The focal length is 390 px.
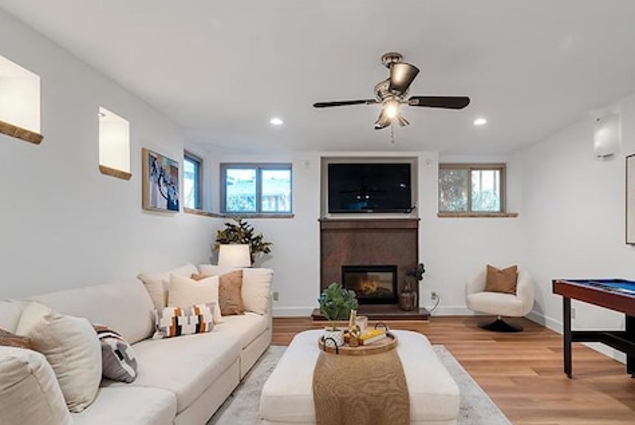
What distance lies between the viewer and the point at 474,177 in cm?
603

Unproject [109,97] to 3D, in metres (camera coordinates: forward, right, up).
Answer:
(3.38, -1.65, 0.92)

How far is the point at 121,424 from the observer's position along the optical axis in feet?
5.45

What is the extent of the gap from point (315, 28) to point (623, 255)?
3373mm

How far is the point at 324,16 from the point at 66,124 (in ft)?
6.36

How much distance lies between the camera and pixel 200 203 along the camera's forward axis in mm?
5988

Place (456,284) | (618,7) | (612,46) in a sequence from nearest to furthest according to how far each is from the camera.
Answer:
(618,7) → (612,46) → (456,284)

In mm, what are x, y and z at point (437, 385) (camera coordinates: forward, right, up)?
(1954, 638, -916)

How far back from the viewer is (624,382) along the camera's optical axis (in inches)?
112

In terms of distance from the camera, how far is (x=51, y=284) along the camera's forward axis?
8.83 ft

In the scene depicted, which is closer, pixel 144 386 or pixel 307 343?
pixel 144 386

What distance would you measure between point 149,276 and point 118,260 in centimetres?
27

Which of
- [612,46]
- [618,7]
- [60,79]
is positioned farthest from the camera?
[60,79]

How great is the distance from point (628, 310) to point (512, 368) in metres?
1.29

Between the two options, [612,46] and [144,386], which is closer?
[144,386]

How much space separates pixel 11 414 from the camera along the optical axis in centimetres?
118

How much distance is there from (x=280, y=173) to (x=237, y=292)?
106 inches

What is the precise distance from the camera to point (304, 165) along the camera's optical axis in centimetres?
590

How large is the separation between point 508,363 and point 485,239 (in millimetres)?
2546

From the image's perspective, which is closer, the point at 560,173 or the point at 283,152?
the point at 560,173

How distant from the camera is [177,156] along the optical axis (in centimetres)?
469

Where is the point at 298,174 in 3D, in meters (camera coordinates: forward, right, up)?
(5.91, -0.26, 0.55)

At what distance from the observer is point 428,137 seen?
4917mm
